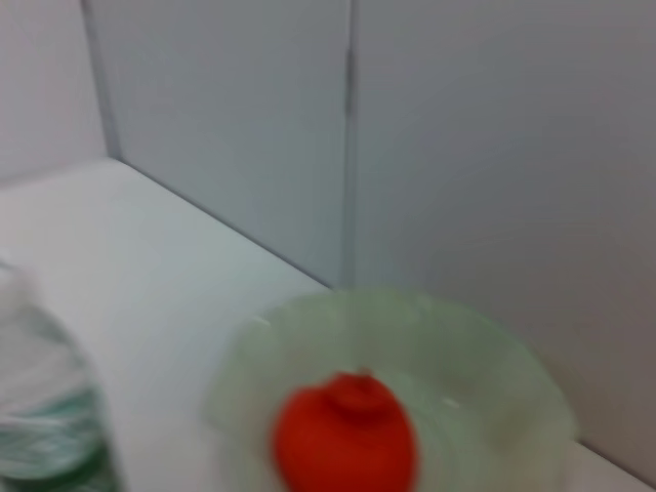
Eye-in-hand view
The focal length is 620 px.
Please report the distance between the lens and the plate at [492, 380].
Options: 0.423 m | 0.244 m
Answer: 0.423 m
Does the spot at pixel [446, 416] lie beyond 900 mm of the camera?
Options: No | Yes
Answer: No
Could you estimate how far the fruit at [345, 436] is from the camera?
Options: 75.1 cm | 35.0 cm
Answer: 35.0 cm
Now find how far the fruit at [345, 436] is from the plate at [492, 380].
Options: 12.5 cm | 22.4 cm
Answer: 12.5 cm
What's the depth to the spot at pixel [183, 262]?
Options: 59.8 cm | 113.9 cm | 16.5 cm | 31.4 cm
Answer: 59.8 cm
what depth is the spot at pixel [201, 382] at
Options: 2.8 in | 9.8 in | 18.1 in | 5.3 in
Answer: 18.1 in
